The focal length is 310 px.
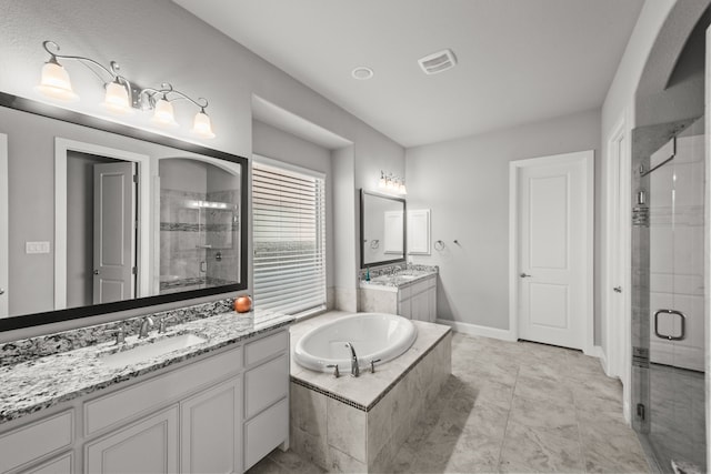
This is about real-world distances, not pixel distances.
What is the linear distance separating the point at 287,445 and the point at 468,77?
3.08 metres

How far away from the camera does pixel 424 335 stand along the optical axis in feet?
8.74

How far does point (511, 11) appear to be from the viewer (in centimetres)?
186

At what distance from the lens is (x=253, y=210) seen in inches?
109

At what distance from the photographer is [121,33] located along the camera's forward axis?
1582 mm

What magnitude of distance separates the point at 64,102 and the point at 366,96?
2.23m

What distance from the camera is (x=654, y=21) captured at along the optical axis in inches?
64.2

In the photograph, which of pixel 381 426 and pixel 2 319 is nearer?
pixel 2 319

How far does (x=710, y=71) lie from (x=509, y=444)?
214 centimetres

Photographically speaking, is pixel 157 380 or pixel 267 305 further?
pixel 267 305

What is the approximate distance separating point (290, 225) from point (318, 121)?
1.05 meters

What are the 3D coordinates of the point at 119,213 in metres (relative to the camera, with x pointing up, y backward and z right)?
(0.12, -1.59, -1.22)

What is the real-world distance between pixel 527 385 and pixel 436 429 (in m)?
1.13

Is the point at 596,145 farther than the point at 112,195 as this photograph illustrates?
Yes

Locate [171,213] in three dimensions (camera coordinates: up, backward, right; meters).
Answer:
(0.14, -1.81, -1.08)

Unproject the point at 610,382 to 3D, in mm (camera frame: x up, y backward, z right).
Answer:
(-1313, -2770, 2300)

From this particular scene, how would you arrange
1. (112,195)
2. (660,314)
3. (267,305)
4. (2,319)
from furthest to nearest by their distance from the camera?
(267,305) > (660,314) > (112,195) > (2,319)

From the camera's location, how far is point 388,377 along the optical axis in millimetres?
1937

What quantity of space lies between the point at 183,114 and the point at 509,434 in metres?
2.94

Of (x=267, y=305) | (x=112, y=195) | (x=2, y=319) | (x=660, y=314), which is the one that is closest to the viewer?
(x=2, y=319)

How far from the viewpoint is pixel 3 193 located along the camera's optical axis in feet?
4.02

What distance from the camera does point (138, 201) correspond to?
5.44 ft

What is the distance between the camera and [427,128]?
380 cm
